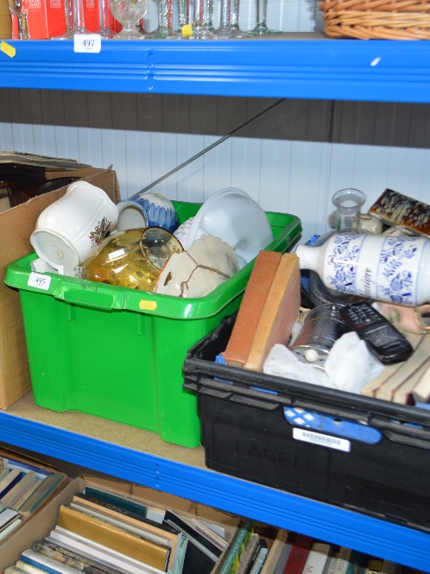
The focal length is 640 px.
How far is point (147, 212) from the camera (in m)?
1.415
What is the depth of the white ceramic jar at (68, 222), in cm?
125.4
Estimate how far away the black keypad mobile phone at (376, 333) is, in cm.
95.9
